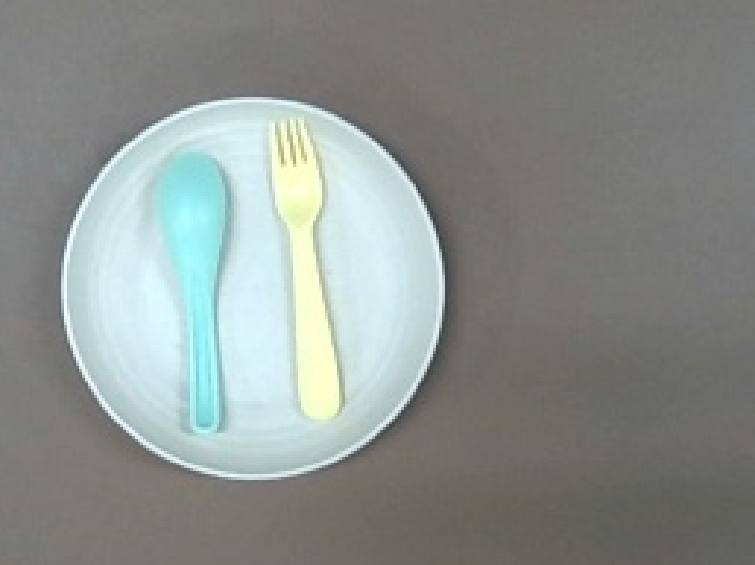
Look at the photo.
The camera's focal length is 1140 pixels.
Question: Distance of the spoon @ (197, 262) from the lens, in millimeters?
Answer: Seen from the camera, the spoon @ (197, 262) lies at a depth of 593 mm.

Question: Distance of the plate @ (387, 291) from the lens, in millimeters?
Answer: Seen from the camera, the plate @ (387, 291) lies at a depth of 603 mm.

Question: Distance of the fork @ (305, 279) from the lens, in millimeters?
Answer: Seen from the camera, the fork @ (305, 279) lies at a depth of 598 mm.

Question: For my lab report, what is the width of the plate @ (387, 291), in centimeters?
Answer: The real-world width of the plate @ (387, 291) is close to 20.1 cm.

